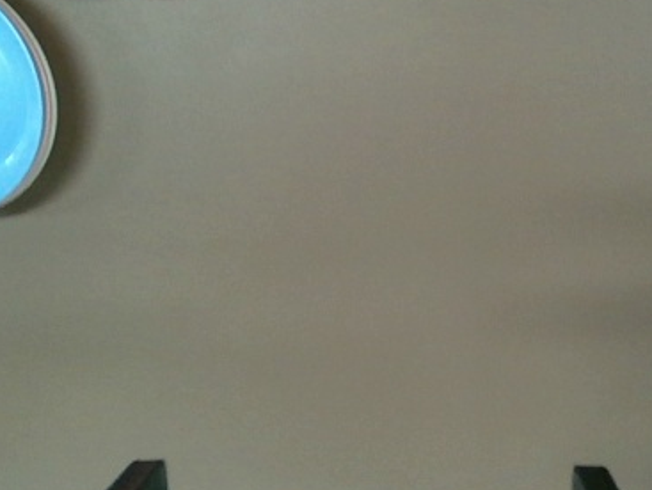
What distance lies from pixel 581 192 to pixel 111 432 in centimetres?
48.3

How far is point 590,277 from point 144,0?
427 mm

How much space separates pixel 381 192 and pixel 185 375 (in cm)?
24.9

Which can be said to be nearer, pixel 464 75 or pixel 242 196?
pixel 464 75

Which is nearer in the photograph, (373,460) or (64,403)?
(373,460)

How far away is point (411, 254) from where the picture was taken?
57.6cm

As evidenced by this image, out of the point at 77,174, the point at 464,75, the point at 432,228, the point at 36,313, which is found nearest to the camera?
the point at 464,75

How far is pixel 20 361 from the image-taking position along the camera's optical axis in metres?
0.677

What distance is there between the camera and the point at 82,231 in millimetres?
630

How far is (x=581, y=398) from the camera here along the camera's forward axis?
0.583m

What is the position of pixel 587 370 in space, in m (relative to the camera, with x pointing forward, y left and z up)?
(0.575, -0.227, -0.109)

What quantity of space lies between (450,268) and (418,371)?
0.327 feet

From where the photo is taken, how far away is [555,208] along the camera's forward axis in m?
0.543

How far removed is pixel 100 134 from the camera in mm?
603

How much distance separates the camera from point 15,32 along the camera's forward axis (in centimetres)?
55.9

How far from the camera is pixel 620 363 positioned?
567mm

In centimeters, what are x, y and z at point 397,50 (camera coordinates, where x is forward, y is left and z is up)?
(53.5, -5.6, 15.3)

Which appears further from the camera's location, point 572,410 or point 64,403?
point 64,403

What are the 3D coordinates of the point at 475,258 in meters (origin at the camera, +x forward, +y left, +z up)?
(0.566, -0.125, -0.011)

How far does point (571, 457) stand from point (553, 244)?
0.202m

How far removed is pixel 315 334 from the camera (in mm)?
612

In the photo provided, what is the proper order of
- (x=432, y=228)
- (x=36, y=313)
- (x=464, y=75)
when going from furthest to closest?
(x=36, y=313) > (x=432, y=228) > (x=464, y=75)

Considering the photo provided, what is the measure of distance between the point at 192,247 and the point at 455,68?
0.885 feet
